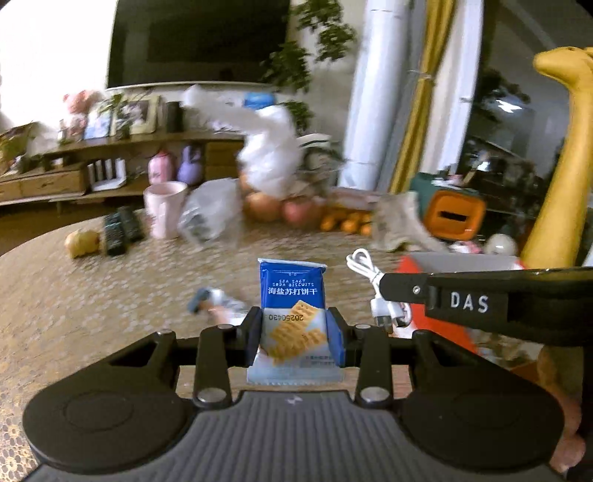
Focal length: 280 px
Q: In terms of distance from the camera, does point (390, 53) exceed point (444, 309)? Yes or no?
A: yes
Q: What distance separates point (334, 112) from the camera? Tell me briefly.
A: I'd estimate 1.7 m.
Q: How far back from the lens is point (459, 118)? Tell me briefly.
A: It's about 1.3 m away.
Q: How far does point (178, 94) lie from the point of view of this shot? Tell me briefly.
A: About 1.6 m from the camera.
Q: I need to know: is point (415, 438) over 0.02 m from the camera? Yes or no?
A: yes
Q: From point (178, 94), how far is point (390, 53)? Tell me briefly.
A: Roughly 1.4 m in a straight line.
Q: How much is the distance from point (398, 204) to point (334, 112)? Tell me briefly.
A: The distance is about 1.4 m.
